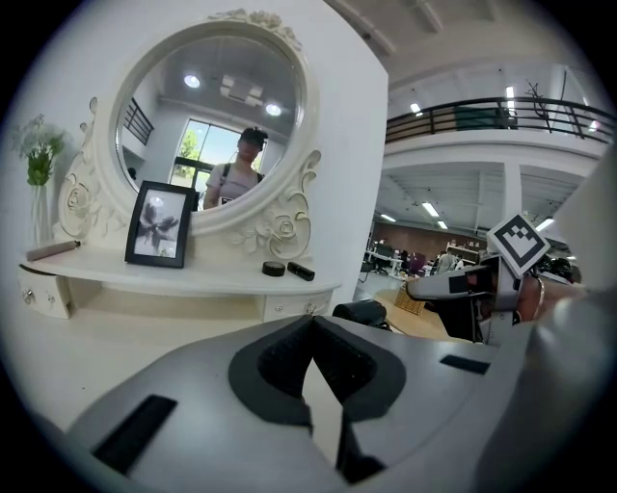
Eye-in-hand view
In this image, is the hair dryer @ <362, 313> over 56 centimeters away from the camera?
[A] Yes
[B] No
B
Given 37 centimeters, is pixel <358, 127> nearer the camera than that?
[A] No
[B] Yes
A
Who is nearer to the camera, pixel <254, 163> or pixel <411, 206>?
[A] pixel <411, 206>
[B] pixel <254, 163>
B
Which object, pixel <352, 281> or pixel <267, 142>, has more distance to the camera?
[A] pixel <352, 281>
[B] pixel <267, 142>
A
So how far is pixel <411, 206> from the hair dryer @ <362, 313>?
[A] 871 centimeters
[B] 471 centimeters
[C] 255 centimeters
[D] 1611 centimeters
B
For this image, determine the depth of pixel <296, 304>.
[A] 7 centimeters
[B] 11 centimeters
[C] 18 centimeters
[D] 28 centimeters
D
